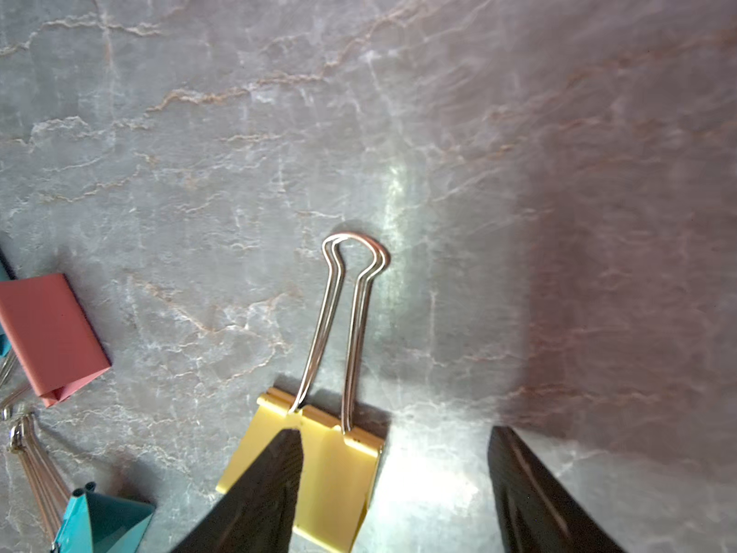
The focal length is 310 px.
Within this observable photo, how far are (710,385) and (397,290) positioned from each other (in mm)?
95

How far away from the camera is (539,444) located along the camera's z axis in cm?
9.9

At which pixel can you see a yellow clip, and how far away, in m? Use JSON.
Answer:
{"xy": [333, 474], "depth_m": 0.113}

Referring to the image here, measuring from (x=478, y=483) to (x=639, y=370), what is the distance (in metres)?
0.063

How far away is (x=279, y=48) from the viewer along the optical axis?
4.54 inches

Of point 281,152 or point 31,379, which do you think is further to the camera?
point 31,379

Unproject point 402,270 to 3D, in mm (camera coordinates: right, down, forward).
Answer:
(12, -2, 108)

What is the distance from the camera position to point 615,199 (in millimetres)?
85

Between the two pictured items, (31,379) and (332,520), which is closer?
(332,520)

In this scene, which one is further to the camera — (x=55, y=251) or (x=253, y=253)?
(x=55, y=251)

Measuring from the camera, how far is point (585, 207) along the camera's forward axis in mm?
87

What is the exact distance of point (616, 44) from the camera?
8.1 centimetres

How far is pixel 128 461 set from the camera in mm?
167

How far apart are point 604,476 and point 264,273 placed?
135mm

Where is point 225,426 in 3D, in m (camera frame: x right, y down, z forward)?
(-0.063, 0.062, 0.143)

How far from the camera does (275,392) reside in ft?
0.423

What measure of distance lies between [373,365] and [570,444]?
0.069 m

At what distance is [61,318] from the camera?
0.156 m
